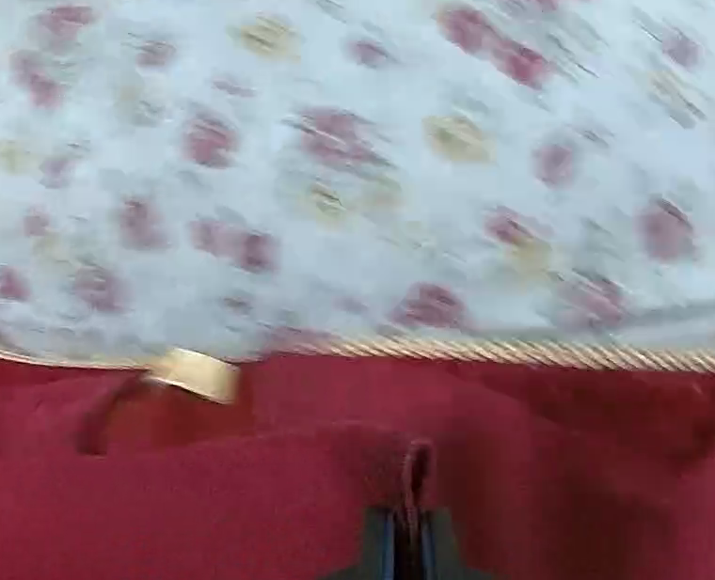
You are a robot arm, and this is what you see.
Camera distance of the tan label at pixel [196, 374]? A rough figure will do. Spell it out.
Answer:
Ten inches.
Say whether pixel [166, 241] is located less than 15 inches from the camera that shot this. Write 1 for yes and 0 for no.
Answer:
1
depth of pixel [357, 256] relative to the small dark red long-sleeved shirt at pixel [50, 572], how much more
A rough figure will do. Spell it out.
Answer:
Four inches.
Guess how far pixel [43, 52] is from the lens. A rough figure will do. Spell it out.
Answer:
Eleven inches.
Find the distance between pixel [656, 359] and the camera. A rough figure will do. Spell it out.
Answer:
Ten inches.
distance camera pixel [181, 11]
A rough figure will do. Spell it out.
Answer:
Ten inches.
